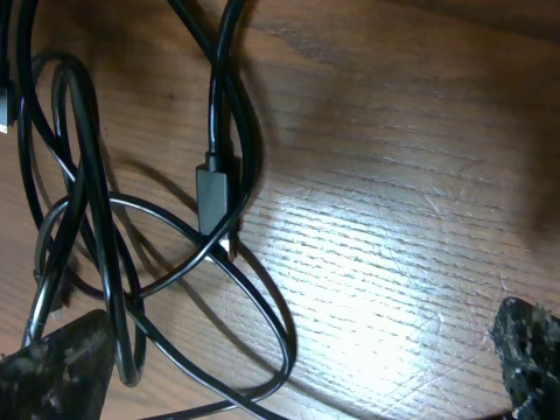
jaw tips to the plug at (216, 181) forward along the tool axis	5 cm.
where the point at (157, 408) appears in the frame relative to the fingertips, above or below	Below.
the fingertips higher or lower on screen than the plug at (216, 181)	Lower.
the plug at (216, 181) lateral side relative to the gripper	Left.
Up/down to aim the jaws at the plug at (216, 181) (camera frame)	Up.
